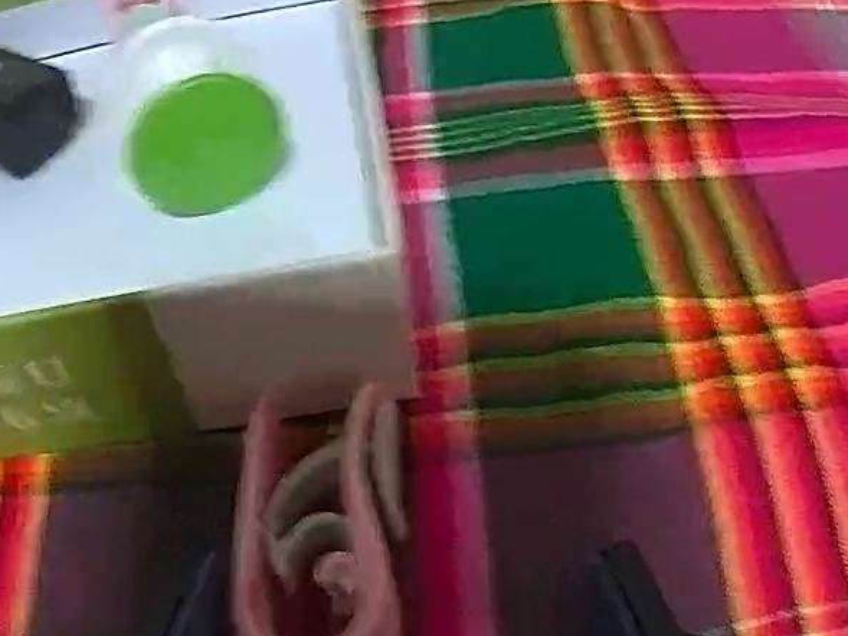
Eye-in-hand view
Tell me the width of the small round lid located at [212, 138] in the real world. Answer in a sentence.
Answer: I'd put it at 3.3 centimeters.
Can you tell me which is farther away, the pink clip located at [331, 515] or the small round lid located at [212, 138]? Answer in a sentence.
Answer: The small round lid is deeper.
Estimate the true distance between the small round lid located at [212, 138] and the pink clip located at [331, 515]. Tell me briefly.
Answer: Approximately 8.3 centimeters.
